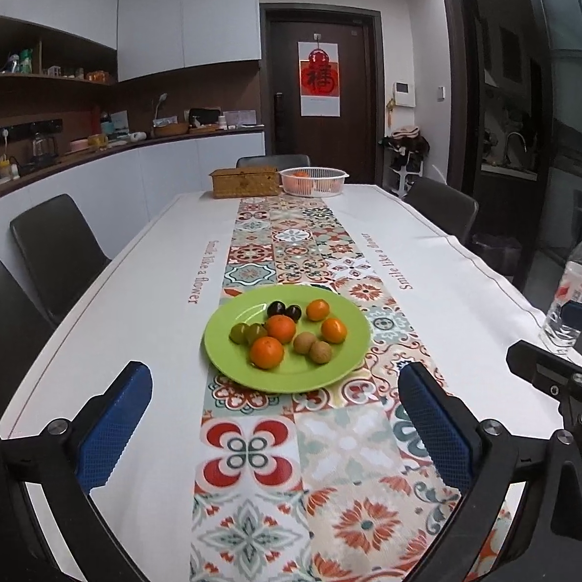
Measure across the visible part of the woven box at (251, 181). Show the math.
True span ≈ 24.9 cm
Opposite edges: (212, 183), (278, 180)
Span in pixels = √((278 − 212)² + (183 − 180)²) = 66 px
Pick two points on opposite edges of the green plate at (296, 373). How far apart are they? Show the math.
True span ≈ 21.7 cm
Opposite edges: (203, 338), (370, 338)
Span in pixels = 370 − 203 = 167 px
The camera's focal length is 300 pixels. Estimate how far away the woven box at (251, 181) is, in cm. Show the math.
Depth = focal length × true span / span in pixels = 300 × 24.9 / 66 = 113.2 cm
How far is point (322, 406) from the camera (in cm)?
30.6
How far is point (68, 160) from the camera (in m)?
1.16
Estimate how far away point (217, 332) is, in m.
0.40
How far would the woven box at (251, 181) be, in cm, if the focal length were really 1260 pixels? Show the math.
Depth = focal length × true span / span in pixels = 1260 × 24.9 / 66 = 475.4 cm
